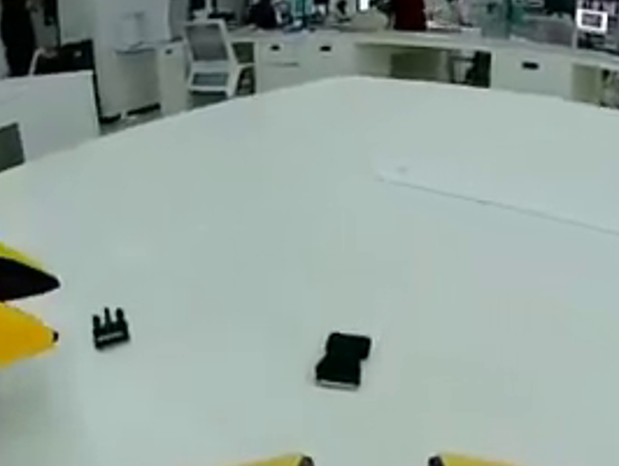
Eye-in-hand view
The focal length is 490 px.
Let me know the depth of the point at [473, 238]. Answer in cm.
That's 35 cm.

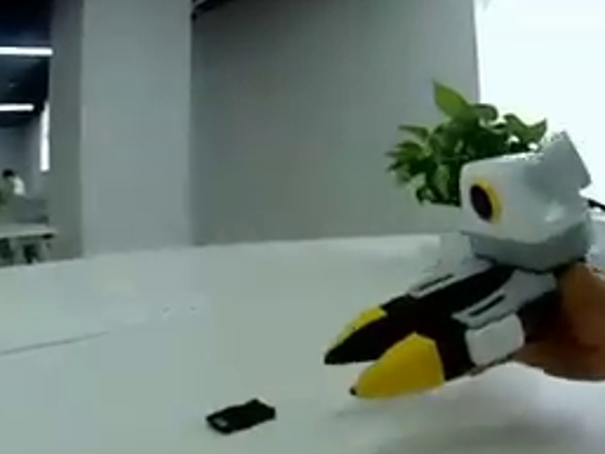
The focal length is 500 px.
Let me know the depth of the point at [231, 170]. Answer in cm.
That's 358 cm.

